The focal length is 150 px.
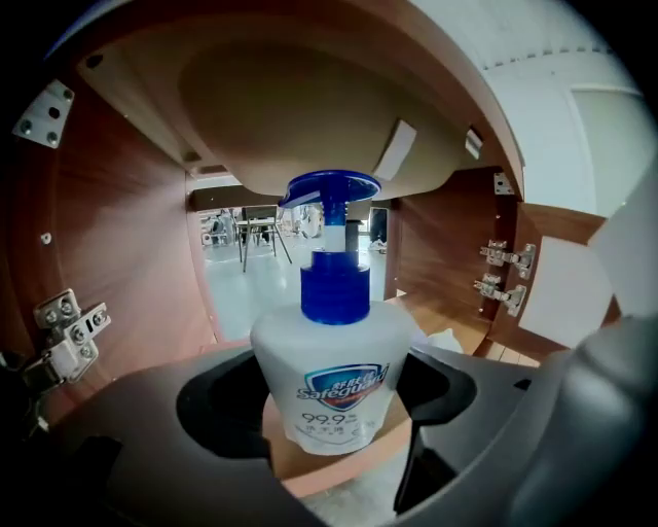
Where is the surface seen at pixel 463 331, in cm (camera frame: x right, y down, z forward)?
(26.0, 13.1, 23.7)

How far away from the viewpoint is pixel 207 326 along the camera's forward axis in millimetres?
261

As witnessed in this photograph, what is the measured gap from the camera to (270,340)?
0.068 metres

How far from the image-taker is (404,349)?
0.073 m

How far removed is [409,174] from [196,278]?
398 mm

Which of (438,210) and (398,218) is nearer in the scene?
(438,210)

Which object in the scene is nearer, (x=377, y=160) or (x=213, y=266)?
(x=377, y=160)

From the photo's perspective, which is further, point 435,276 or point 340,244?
point 435,276

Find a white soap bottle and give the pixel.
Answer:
[332,381]

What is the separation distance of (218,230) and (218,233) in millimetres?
89

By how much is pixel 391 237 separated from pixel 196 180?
0.566 m

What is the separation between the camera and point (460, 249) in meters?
0.303

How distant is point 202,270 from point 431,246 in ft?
1.848

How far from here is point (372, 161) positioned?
0.131 meters

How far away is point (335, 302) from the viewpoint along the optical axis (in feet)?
0.218

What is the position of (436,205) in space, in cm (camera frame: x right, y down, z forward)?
(27.2, -15.5, 34.1)

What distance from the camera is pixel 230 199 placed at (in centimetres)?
27.9

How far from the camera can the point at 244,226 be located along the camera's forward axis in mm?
1184

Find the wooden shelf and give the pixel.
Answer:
(338, 468)
